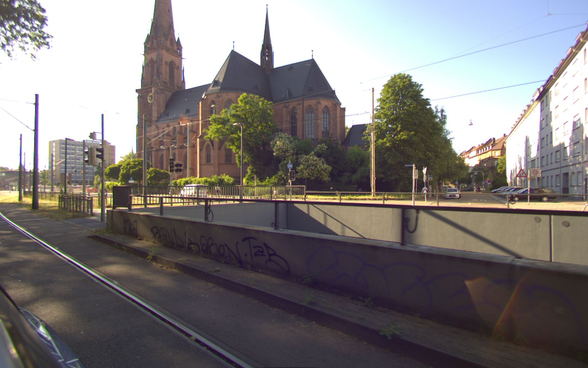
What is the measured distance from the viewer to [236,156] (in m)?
53.3

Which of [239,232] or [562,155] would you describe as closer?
[239,232]

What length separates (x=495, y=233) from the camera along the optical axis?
9.21 m

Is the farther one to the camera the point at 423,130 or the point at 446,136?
the point at 446,136

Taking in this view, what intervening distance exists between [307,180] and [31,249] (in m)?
33.4

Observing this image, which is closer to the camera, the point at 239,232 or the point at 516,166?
the point at 239,232

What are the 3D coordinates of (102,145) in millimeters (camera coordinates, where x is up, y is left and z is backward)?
(1563, 8073, -13188)

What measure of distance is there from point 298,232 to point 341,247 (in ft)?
7.95

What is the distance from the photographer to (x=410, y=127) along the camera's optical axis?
39577 mm

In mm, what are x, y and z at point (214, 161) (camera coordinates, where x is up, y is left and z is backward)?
(4224, 15015, -61546)

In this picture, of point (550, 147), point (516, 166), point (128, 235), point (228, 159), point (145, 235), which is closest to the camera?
point (145, 235)

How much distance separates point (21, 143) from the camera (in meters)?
35.1

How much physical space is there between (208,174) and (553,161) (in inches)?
2243

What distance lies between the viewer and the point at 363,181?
45.2 m

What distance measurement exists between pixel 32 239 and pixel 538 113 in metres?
65.3

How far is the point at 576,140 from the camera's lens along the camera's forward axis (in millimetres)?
33511

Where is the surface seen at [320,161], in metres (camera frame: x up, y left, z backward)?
(3.19, -4.64, -46.23)

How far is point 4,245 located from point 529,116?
261 feet

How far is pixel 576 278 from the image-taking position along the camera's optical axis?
7.85 meters

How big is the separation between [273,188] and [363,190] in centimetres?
1346

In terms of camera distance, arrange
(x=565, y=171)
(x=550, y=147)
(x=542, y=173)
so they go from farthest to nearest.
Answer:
(x=542, y=173)
(x=550, y=147)
(x=565, y=171)

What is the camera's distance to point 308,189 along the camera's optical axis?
1770 inches

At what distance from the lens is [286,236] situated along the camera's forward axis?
49.3 feet
